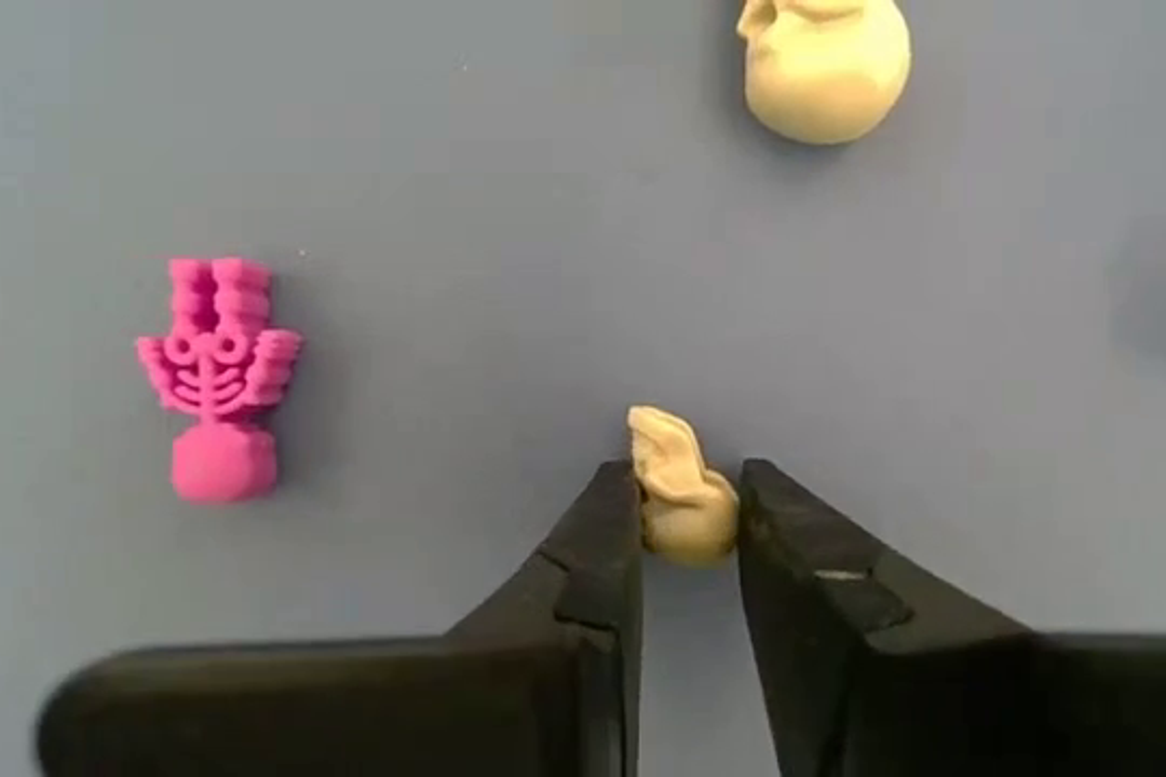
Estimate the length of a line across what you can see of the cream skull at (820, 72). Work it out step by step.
True size: about 2.1 cm
Endpoints: (748, 72), (907, 72)
Size in the image = 907 - 748 = 159 px
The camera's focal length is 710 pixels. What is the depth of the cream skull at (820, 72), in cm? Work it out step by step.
Distance from the camera = focal length * true size / size in the image = 710 * 2.1 / 159 = 9.4 cm
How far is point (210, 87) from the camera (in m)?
0.103
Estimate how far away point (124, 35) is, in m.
0.102
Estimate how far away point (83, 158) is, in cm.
10.3
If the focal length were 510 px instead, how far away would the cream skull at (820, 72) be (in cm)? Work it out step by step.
Distance from the camera = focal length * true size / size in the image = 510 * 2.1 / 159 = 6.7 cm
